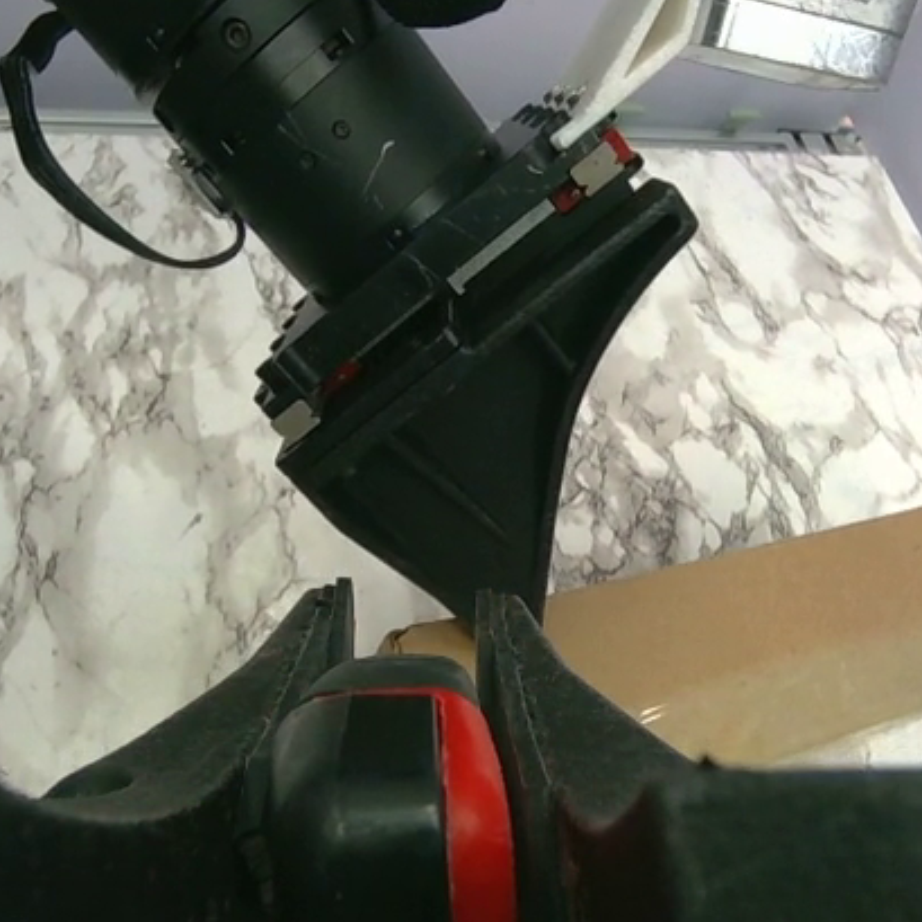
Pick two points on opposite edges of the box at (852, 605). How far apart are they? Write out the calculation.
True size ≈ 6.1 cm
Edge pixels: (834, 530), (881, 725)
Apparent size = sqrt((881 - 834)^2 + (725 - 530)^2) = 201 px
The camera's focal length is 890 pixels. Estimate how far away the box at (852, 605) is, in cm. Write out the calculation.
Depth = focal length * true size / apparent size = 890 * 6.1 / 201 = 27.0 cm
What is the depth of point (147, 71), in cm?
17.8
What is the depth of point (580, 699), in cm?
9.5
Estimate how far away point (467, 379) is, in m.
0.195
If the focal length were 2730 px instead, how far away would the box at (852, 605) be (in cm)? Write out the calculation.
Depth = focal length * true size / apparent size = 2730 * 6.1 / 201 = 82.9 cm
